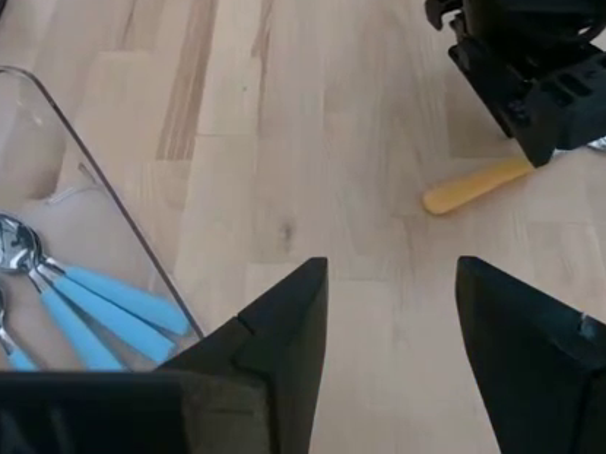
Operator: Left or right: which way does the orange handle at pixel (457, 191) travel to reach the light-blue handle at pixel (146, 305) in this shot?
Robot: Left.
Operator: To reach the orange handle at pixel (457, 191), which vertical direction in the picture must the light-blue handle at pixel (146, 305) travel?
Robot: Up.
